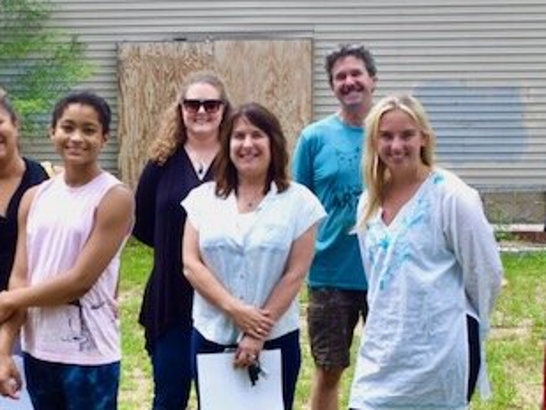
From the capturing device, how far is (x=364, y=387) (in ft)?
13.2

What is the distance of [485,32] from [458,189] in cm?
1106

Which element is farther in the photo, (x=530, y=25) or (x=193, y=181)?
(x=530, y=25)

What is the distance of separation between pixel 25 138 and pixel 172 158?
1011 cm

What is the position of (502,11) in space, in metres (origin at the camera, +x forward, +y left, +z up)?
(14.77, -2.66, 2.24)

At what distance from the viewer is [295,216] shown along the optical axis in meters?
4.41

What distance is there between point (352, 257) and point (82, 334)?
5.13ft

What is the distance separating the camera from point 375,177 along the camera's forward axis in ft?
13.7

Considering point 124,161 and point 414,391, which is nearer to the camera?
point 414,391

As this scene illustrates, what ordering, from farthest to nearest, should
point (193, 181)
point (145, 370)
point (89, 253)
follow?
point (145, 370) → point (193, 181) → point (89, 253)

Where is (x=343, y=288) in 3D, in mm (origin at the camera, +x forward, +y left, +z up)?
(5171, -295, -354)

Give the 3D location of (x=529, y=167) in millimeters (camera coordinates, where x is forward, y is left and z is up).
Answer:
(14934, -3024, 438)

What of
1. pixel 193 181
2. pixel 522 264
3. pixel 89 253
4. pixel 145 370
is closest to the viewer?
pixel 89 253

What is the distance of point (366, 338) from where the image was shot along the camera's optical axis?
161 inches

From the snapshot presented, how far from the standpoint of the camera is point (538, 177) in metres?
15.0

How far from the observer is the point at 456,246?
4.03 metres

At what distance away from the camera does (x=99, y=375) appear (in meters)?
3.93

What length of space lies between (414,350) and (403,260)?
0.97 feet

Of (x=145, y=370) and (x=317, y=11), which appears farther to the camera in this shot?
(x=317, y=11)

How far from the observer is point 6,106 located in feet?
13.5

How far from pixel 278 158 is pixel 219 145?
9.3 inches

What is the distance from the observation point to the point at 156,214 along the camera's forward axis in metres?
4.87

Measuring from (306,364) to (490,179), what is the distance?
7.25 meters
